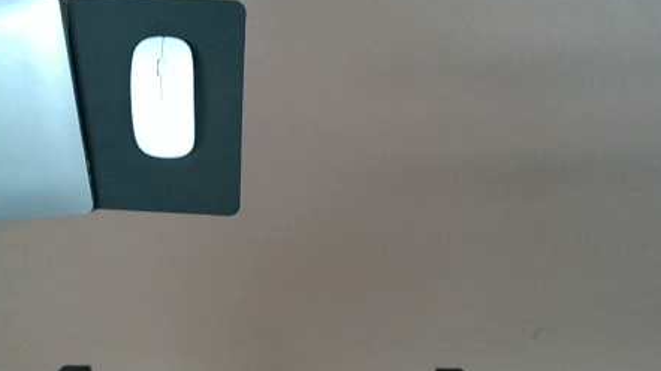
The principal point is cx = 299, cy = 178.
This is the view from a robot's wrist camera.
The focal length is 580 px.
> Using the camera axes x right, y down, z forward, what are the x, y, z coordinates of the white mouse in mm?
(-128, -78, 542)
